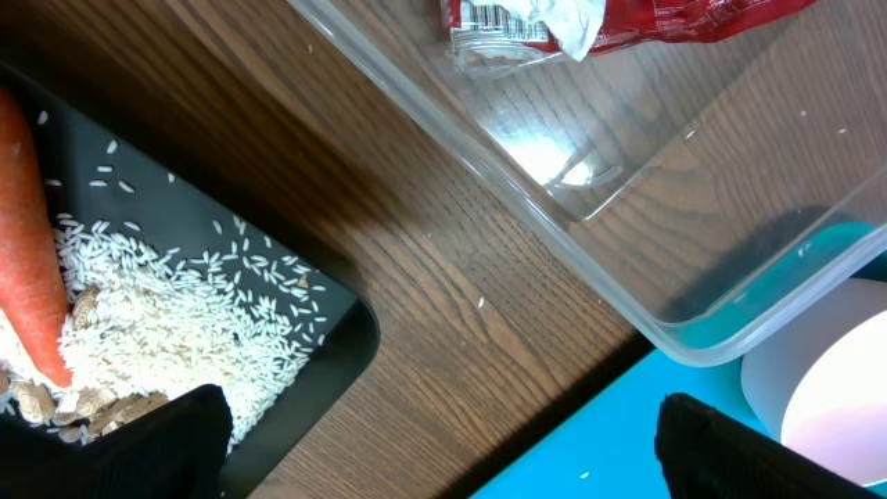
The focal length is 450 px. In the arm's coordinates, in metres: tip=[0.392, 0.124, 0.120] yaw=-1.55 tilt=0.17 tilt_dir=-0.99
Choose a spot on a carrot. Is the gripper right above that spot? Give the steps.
Carrot: at (32, 289)
Going straight down, the gripper lands at: (405, 228)
Gap right in the image ~ -0.149 m
Gap up in the image ~ -0.013 m
Image right, in the arm's axes = (cos(yaw), sin(yaw)) = (cos(-1.55), sin(-1.55)) = (0.021, -1.000)
Image up, in the arm's axes = (-sin(yaw), cos(yaw)) = (1.000, 0.021)
Move = gap right * image right + gap up * image up = -0.149 * (0.021, -1.000) + (-0.013) * (1.000, 0.021) = (-0.016, 0.149) m
New position = tip + move = (0.392, 0.124) + (-0.016, 0.149) = (0.376, 0.273) m
Distance to move = sqrt((-0.016)**2 + 0.149**2) = 0.150 m
Lined up (within 0.02 m)? 0.150 >= 0.02, so no
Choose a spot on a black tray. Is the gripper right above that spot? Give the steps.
Black tray: at (173, 212)
Going straight down, the gripper lands at: (405, 228)
Gap right in the image ~ -0.098 m
Gap up in the image ~ 0.012 m
Image right, in the arm's axes = (cos(yaw), sin(yaw)) = (cos(-1.55), sin(-1.55)) = (0.021, -1.000)
Image up, in the arm's axes = (-sin(yaw), cos(yaw)) = (1.000, 0.021)
Move = gap right * image right + gap up * image up = -0.098 * (0.021, -1.000) + 0.012 * (1.000, 0.021) = (0.010, 0.098) m
New position = tip + move = (0.392, 0.124) + (0.010, 0.098) = (0.402, 0.222) m
Distance to move = sqrt(0.010**2 + 0.098**2) = 0.099 m
Lined up (within 0.02 m)? 0.099 >= 0.02, so no
